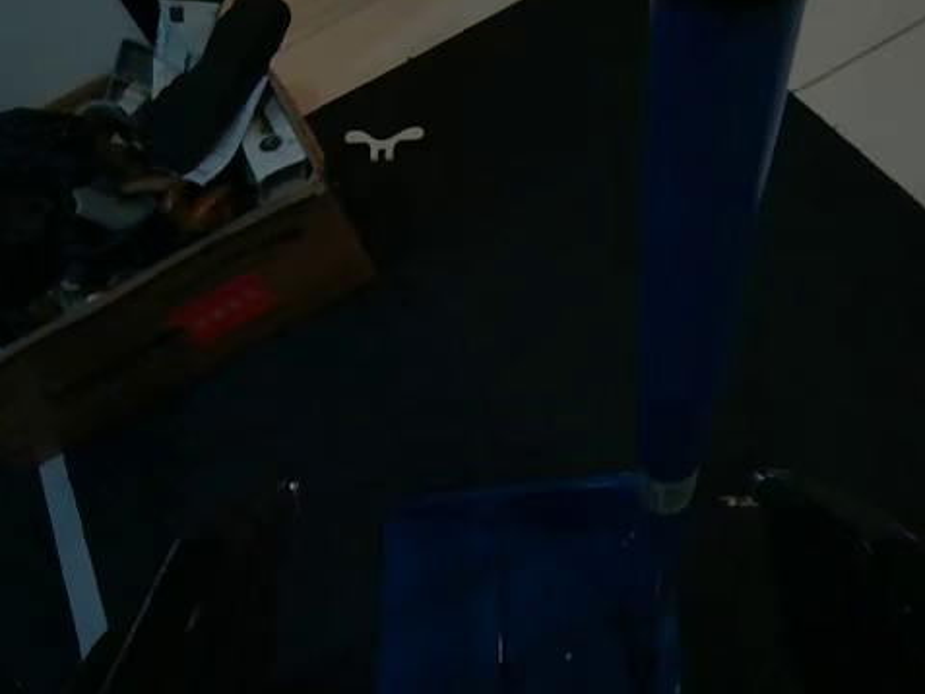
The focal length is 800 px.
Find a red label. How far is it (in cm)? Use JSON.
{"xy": [233, 305], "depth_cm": 76.5}
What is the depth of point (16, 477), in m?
0.803
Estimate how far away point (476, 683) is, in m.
0.643
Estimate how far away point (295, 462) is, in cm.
76.2
